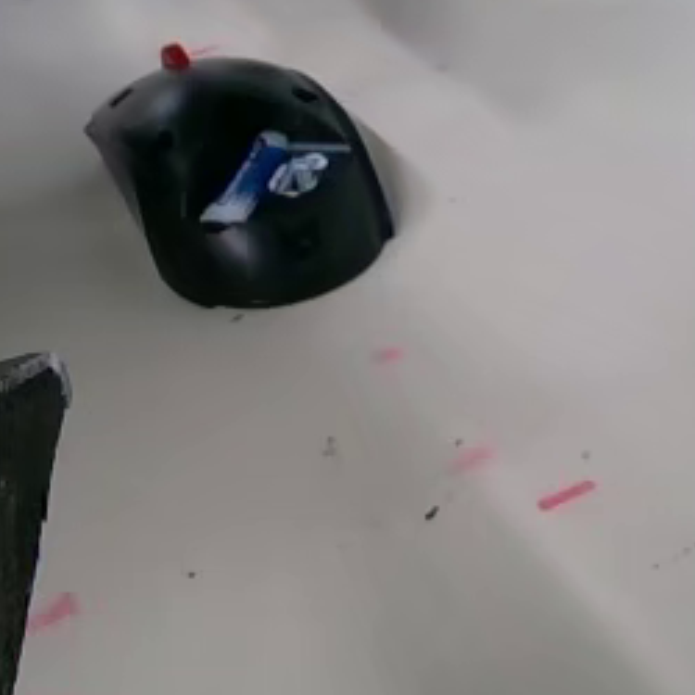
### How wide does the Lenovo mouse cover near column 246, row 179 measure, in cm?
around 5.6 cm

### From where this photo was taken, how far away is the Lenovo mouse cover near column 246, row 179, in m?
around 0.258 m

